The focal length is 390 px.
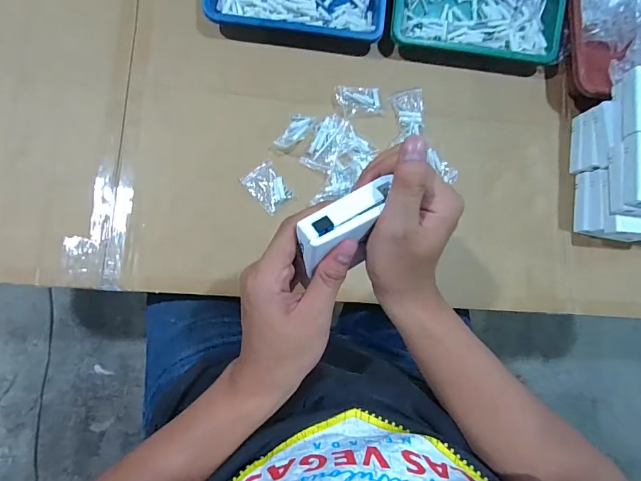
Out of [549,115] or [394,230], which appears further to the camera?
[549,115]

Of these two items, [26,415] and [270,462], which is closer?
[270,462]

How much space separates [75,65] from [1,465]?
1164mm

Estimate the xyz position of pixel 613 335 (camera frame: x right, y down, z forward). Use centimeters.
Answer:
(91.8, 29.8, 120.7)

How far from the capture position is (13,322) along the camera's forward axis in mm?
1116

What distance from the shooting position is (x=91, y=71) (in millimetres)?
500

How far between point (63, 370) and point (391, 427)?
1.125 meters

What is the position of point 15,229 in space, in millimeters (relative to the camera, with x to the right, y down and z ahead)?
(-380, -14, 480)

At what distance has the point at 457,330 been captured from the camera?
315 mm

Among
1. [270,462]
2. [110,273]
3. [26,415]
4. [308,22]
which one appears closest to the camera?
[270,462]

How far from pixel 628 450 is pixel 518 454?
1375 millimetres

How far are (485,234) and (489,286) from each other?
72mm

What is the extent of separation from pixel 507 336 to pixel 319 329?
3.826ft

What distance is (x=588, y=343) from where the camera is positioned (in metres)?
1.233

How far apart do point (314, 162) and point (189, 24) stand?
0.864 ft

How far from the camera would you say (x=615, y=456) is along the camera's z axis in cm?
126.8

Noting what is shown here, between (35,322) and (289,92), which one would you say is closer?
(289,92)

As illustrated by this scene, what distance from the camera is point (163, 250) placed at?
48.4 cm

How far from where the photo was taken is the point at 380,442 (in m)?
0.308

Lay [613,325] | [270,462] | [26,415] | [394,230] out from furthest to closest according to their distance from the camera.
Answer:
[613,325] → [26,415] → [270,462] → [394,230]

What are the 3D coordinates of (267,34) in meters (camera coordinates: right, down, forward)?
(-0.075, -0.289, 0.542)

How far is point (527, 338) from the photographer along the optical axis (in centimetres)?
126.2

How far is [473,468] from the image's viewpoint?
0.322 meters
